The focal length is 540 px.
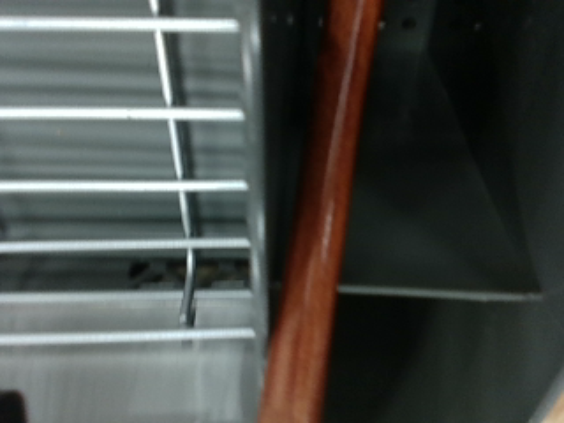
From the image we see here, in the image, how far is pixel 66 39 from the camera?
17.8cm

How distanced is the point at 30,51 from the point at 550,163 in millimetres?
164

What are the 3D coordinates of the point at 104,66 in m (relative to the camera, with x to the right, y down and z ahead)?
(-0.063, -0.049, 0.184)

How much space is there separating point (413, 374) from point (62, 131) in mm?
151

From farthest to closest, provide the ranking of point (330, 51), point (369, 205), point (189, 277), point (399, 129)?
point (189, 277)
point (399, 129)
point (369, 205)
point (330, 51)

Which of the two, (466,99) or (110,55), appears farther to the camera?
(110,55)

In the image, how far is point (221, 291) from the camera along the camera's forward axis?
0.740 feet

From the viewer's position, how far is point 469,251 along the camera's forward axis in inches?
3.99

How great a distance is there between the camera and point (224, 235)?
0.781ft

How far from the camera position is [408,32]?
0.158m

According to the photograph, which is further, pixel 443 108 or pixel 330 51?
pixel 443 108

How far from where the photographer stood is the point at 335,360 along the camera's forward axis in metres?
0.194

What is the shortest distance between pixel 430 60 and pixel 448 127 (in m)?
0.032

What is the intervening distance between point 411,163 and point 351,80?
42mm

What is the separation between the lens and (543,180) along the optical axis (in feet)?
0.317

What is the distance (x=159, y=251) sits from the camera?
0.780ft

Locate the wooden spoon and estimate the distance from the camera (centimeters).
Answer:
[318, 230], 8.6 centimeters

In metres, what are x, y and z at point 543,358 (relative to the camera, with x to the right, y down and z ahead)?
(0.046, 0.027, 0.099)
